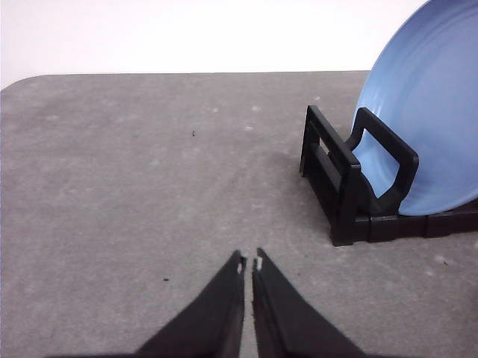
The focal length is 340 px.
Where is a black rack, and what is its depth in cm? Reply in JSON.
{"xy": [361, 216], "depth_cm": 28.5}
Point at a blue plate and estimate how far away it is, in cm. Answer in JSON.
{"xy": [420, 89], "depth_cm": 33.3}
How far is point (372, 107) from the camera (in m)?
0.37
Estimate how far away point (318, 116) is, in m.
0.32
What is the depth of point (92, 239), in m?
0.29
